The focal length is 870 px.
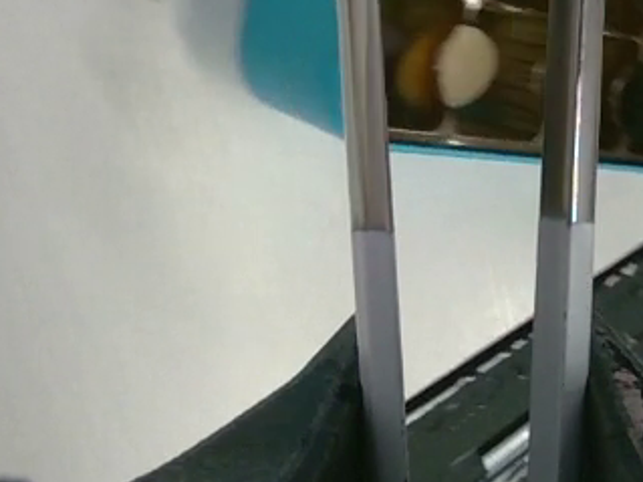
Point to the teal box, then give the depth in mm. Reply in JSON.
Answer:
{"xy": [295, 17], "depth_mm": 252}

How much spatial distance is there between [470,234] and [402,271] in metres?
0.035

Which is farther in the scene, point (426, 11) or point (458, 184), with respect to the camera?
point (458, 184)

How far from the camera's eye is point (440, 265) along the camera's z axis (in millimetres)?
353

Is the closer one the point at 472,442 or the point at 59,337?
the point at 59,337

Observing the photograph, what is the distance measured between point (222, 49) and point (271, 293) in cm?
8.8

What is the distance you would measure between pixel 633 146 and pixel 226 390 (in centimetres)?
17.4

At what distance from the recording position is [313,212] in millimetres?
315

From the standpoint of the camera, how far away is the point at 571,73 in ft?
0.328

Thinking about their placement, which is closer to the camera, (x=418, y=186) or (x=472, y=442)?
(x=418, y=186)

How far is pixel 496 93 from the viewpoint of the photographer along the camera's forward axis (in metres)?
0.286

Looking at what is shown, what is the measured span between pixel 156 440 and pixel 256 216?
8.3 cm

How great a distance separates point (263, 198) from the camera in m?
0.304

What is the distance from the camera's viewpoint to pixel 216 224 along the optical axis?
298mm

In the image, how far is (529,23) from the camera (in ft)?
0.917

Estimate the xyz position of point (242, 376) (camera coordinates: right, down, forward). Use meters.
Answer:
(-0.026, 0.048, 0.323)

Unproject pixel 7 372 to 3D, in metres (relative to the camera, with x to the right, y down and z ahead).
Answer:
(-0.091, 0.038, 0.281)

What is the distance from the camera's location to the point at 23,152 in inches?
10.29
